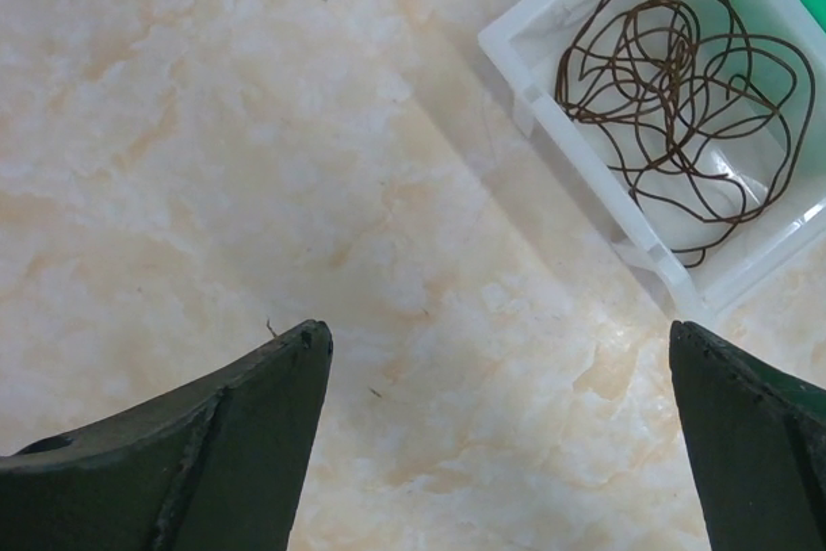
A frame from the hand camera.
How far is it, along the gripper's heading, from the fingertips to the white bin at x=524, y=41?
That'd be 16.3 cm.
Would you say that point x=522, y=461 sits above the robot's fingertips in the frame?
No.
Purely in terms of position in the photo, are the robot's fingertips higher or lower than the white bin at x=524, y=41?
The robot's fingertips are lower in the photo.
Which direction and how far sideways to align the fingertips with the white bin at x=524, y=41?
About 1.2 cm to the right.
